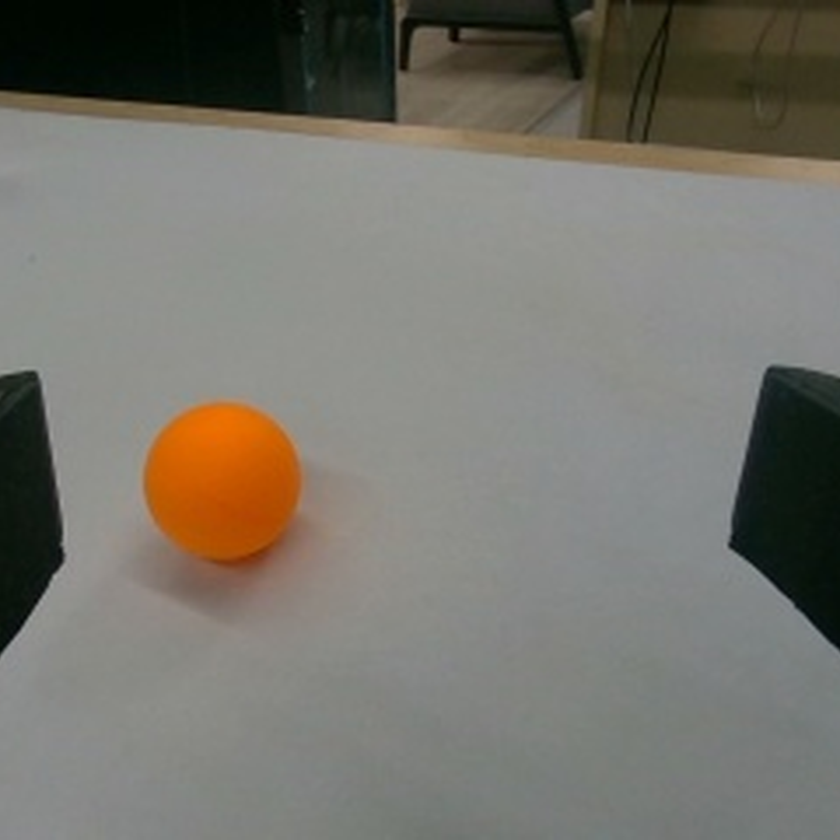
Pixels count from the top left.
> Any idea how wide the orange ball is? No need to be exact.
Around 4 cm across.
